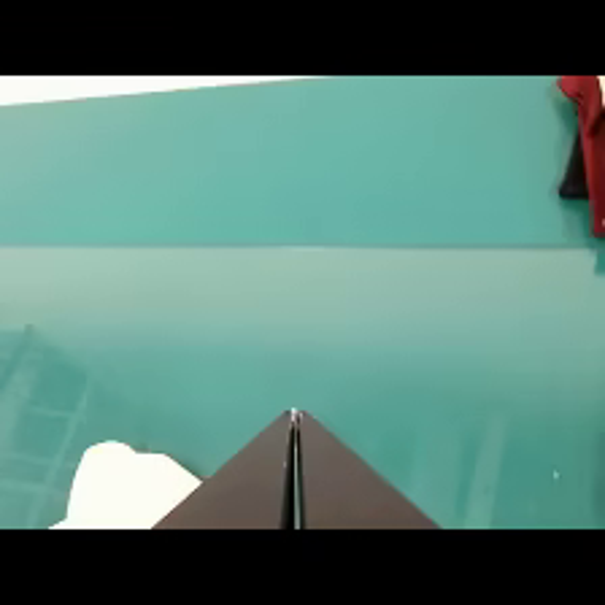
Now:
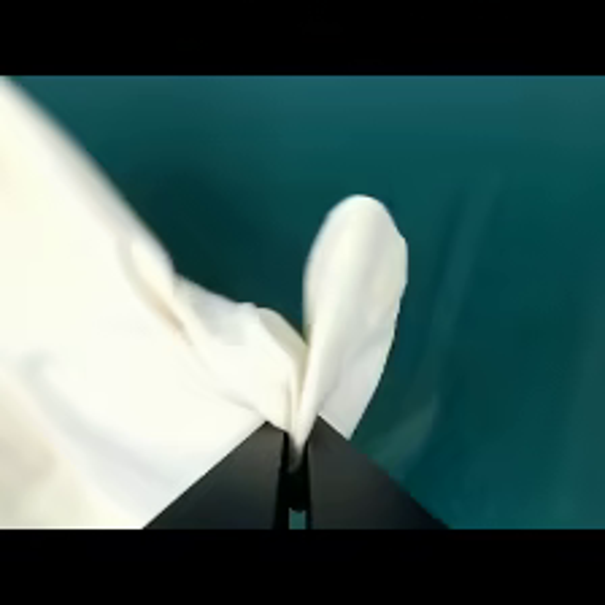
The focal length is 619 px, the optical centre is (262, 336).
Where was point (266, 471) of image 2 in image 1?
on the gripper
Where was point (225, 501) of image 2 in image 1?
on the gripper
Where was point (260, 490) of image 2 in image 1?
on the gripper
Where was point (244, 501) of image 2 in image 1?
on the gripper
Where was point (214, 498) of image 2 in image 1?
on the gripper
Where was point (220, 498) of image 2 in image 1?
on the gripper
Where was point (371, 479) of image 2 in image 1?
on the gripper
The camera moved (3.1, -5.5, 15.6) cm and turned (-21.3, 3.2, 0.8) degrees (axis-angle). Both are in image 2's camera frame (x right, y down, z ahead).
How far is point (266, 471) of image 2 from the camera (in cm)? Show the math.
Same point in image 1: it moves with the camera, so can't triangulate
Depth by eye ≈ 12.7 cm
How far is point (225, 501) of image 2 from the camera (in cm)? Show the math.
Same point in image 1: it moves with the camera, so can't triangulate
Depth by eye ≈ 11.2 cm
